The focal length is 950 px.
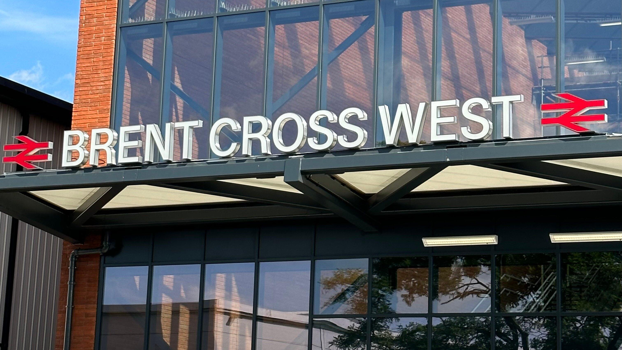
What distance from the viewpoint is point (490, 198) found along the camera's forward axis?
51.8 feet

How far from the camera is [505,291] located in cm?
1577

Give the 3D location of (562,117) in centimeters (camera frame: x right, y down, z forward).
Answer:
(346, -79, 1306)

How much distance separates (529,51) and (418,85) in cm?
179

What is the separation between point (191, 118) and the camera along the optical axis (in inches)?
651

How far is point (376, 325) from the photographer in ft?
53.8

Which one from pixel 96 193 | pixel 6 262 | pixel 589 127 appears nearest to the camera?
pixel 589 127

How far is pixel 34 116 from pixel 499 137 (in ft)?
38.2

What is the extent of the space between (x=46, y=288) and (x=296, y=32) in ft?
30.0

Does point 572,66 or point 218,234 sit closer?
point 572,66

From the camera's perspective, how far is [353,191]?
16.0 m

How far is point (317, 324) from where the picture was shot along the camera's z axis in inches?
658

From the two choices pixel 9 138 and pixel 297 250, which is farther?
pixel 9 138

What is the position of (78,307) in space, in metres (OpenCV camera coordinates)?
(-4.51, 2.58, 18.44)

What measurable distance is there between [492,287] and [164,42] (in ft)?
23.4

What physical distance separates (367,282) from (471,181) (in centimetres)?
278

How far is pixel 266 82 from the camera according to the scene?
16.0 meters

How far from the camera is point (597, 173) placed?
14.2 m

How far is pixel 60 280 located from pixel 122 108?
541 cm

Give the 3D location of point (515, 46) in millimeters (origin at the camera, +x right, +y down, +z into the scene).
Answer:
(3122, -1959, 14484)

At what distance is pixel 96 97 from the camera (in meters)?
18.0

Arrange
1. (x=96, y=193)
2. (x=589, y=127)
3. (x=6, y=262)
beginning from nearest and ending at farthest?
(x=589, y=127) < (x=96, y=193) < (x=6, y=262)

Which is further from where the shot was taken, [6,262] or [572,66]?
[6,262]
